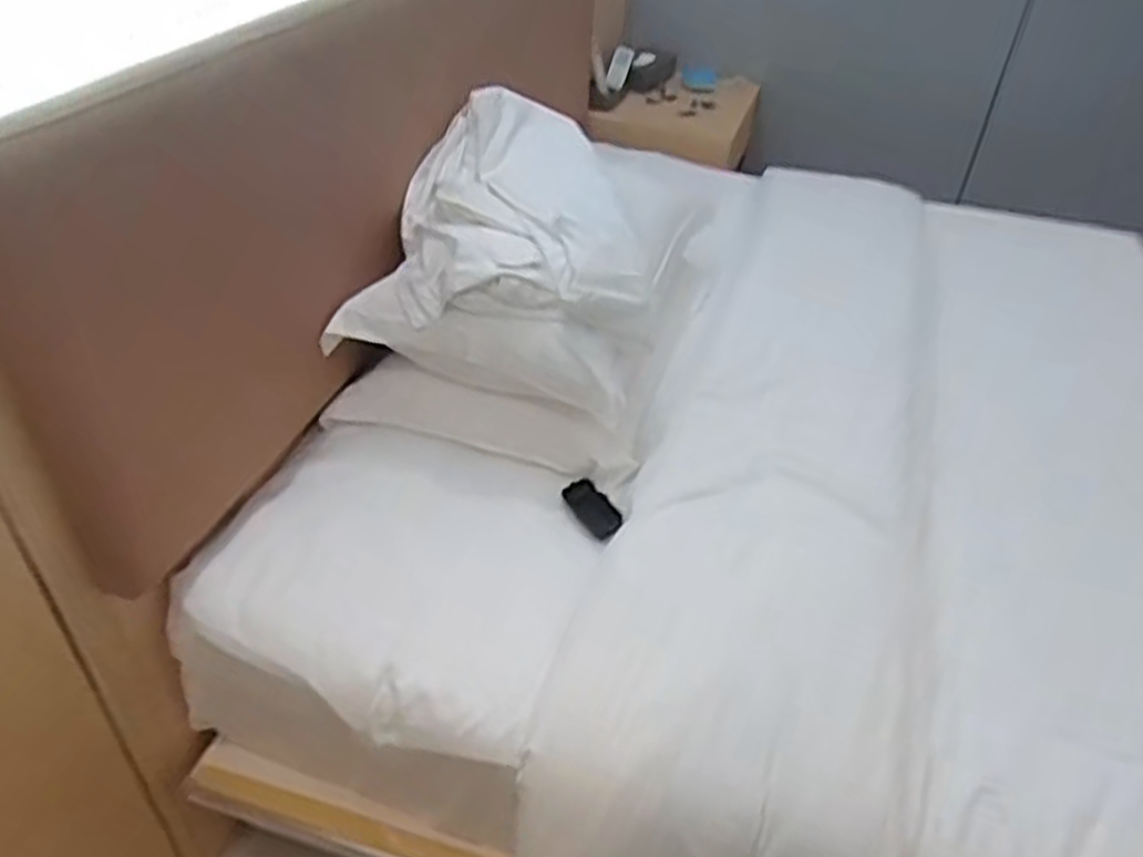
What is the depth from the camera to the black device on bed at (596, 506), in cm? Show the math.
Edge pixels: (569, 483), (614, 535)
Actual span parallel to the image plane ≈ 9.8 cm
Apparent span = √((614 - 569)² + (535 - 483)²) = 69 px
Focal length ≈ 860 px
Depth = focal length · actual span / apparent span = 860 · 9.8 / 69 = 122.1 cm
